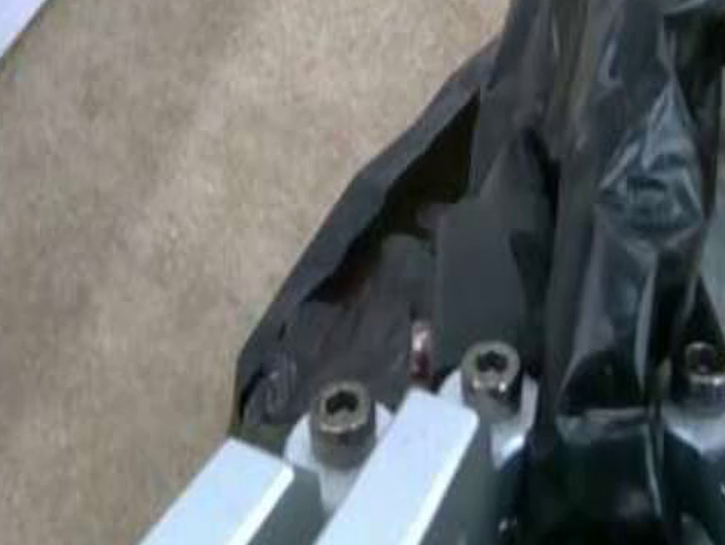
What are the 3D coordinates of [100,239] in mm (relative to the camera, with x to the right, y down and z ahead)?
(-184, -19, 575)

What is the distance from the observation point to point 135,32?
64.3 centimetres

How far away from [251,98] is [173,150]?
2.84 inches

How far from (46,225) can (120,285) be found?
0.202 ft

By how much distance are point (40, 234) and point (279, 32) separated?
229mm

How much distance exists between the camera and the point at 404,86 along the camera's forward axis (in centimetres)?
67.4

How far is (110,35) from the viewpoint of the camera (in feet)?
2.093

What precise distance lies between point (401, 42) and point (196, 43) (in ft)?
0.591

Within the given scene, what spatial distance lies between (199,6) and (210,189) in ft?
0.455

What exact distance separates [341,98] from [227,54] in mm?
100

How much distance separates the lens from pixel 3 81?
0.605 meters

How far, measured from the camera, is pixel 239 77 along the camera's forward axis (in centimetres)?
64.6

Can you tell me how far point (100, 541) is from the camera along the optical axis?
50.5 centimetres

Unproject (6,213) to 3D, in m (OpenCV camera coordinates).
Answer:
(-0.245, -0.033, 0.570)

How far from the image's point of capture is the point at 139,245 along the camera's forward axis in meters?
0.579

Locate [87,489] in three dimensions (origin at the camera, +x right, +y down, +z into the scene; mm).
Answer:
(-169, 101, 514)

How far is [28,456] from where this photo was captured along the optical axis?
1.690 feet

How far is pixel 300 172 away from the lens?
62.3cm
